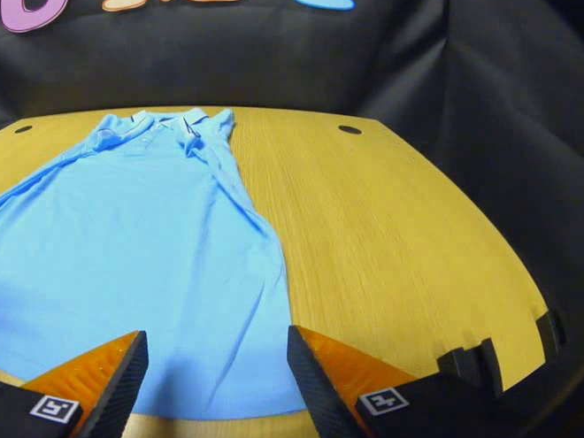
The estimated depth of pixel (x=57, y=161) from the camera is 12.7 inches.
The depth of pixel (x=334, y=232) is 11.9 inches.
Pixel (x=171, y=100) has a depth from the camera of 25.2 inches.
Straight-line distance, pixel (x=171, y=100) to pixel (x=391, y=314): 28.9 inches.
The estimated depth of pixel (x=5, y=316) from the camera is 5.1 inches.
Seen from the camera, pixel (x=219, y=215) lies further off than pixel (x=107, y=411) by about 9.4 inches.
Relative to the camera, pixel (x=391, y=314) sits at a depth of 8.7 inches.
